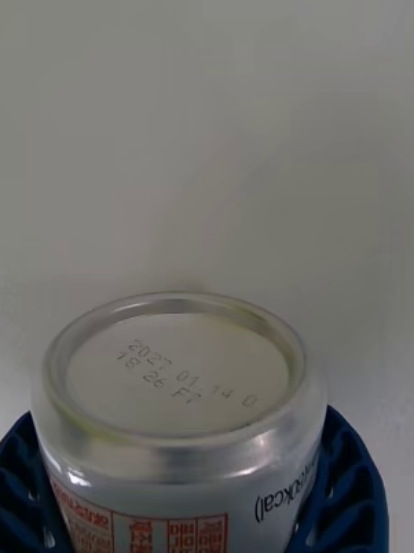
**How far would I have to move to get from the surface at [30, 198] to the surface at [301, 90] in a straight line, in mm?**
Roughly 62 millimeters in a straight line.

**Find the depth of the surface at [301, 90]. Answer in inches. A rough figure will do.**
It's roughly 4 inches from the lens.

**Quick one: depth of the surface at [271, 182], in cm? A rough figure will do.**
Around 11 centimeters.

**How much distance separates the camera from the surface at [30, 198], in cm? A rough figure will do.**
Roughly 12 centimeters from the viewpoint.

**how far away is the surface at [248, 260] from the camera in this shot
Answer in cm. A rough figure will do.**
Roughly 12 centimeters.

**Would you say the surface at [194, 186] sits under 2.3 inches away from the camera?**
No

